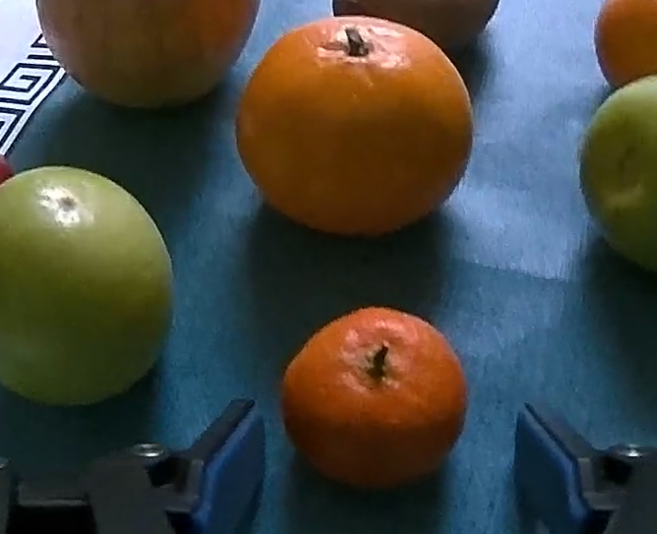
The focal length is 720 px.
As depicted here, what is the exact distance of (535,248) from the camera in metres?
0.20

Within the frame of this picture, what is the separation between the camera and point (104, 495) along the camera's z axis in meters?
0.09

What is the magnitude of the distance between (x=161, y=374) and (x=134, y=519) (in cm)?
10.5

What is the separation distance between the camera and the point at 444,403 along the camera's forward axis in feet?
0.49

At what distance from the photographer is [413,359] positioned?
151 mm

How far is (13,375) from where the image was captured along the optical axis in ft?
0.52

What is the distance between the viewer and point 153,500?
88 mm

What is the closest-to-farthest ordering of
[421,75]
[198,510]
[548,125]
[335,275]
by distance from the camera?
[198,510] < [421,75] < [335,275] < [548,125]

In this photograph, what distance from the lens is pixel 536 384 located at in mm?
176

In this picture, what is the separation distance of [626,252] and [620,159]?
2.5 centimetres

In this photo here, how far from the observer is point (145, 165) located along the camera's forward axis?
8.95 inches

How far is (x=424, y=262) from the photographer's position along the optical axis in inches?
7.85

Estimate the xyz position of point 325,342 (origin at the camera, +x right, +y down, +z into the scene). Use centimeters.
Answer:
(-0.1, 1.6, 15.7)

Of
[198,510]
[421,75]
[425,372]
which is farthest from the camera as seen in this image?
[421,75]

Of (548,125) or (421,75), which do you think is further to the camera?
(548,125)

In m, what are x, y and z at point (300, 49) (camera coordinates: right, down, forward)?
(-0.008, -0.055, 0.182)

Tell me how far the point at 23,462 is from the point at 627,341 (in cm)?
15.9

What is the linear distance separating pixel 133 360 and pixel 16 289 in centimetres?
3.1

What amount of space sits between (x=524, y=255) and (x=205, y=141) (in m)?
0.11

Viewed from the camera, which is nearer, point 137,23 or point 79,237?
point 79,237

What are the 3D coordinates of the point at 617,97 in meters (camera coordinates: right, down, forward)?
(0.075, -0.044, 0.178)

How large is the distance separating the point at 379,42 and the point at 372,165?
0.106 feet

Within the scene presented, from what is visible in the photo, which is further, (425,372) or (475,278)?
(475,278)
